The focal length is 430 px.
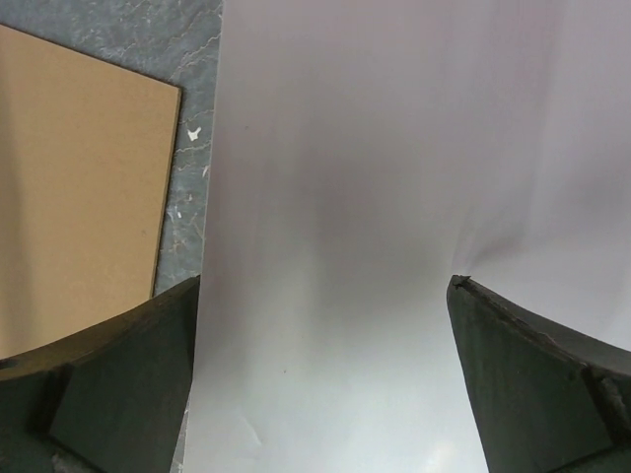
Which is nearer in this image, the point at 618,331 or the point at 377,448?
the point at 618,331

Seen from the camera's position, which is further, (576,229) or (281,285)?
(281,285)

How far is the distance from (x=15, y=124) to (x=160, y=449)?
0.354 m

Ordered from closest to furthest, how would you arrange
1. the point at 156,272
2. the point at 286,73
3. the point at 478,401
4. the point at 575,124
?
1. the point at 478,401
2. the point at 575,124
3. the point at 286,73
4. the point at 156,272

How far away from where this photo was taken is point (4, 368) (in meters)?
0.075

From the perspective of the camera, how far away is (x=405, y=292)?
0.186 metres

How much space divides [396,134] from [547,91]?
5.7 centimetres

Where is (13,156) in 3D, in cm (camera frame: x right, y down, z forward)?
(-25.4, -6.8, 36.6)

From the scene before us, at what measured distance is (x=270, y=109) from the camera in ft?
0.604

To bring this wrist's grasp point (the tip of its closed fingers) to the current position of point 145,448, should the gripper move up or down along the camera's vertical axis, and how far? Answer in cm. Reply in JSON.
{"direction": "down", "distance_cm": 3.3}

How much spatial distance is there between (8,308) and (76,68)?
0.256m

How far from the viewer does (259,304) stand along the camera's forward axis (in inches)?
7.89

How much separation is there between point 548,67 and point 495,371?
4.48 inches

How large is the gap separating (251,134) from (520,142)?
11.0 cm

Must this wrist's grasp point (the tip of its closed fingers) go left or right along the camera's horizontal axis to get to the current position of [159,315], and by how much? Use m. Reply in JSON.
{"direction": "left", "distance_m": 0.043}

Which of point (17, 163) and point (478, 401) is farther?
point (17, 163)

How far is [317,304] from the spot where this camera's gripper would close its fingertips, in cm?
5.0

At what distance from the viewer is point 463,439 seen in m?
0.187

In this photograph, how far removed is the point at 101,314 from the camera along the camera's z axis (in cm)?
33.6

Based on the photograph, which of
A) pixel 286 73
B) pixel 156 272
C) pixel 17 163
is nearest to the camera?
pixel 286 73

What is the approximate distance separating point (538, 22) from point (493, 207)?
2.71 inches

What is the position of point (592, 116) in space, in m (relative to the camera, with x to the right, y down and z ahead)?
(0.099, -0.043, 0.148)

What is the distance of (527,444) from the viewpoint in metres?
0.089

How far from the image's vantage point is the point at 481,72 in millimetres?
161

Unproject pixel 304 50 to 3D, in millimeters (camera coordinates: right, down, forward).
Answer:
(-5, -77, 177)

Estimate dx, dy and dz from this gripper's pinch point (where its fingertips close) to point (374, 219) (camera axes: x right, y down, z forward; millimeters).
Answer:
(21, -25, 34)

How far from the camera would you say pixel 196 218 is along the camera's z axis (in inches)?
10.38
